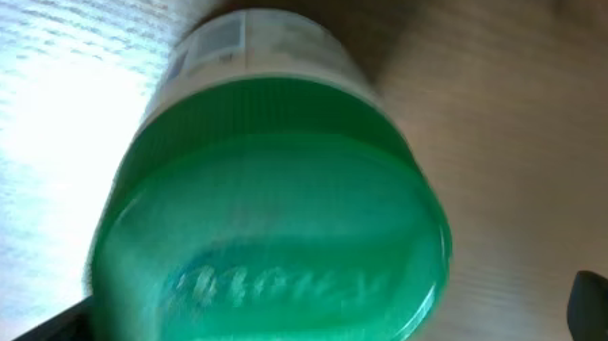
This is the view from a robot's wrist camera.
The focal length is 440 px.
distance from camera to the spot at column 558, row 146 (inches) ... 7
further back: the spot at column 83, row 53 or the spot at column 488, row 282 ... spot at column 488, row 282
the spot at column 551, row 33 vs the spot at column 282, row 303 closest ... spot at column 282, row 303
estimated depth of the spot at column 433, row 135 (inches) ... 7
distance camera to the spot at column 423, row 145 (inches) ... 7
